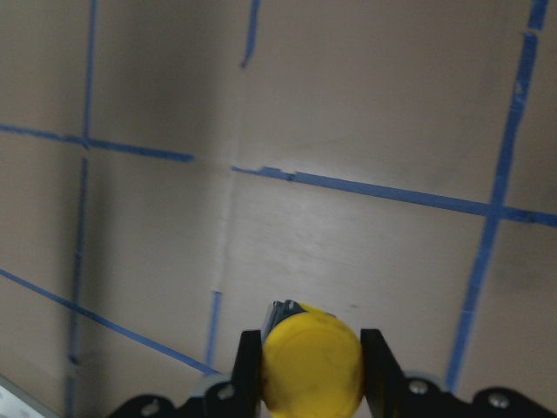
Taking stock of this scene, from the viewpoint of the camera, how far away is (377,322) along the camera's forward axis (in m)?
0.368

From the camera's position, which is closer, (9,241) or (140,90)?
(140,90)

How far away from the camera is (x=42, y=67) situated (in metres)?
0.572

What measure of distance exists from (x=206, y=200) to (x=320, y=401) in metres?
0.331

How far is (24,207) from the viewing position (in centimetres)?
62.0

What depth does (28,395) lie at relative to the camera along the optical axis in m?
0.661

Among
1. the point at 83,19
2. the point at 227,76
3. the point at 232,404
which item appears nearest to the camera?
the point at 232,404

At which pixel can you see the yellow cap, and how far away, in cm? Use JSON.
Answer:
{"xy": [312, 366], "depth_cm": 14.2}

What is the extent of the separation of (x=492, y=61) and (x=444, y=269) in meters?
0.167

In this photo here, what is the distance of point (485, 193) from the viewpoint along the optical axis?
0.318m

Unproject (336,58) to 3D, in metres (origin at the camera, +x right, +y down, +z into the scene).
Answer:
(0.051, -0.136, 0.366)

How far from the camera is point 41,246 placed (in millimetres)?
607

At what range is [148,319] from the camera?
510mm

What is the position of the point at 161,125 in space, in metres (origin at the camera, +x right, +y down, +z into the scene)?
(-0.139, -0.097, 0.473)

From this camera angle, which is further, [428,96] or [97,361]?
[97,361]

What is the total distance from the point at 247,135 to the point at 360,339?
11.66 inches

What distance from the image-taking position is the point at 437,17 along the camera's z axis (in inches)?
12.72

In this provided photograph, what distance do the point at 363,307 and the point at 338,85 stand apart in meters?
0.204
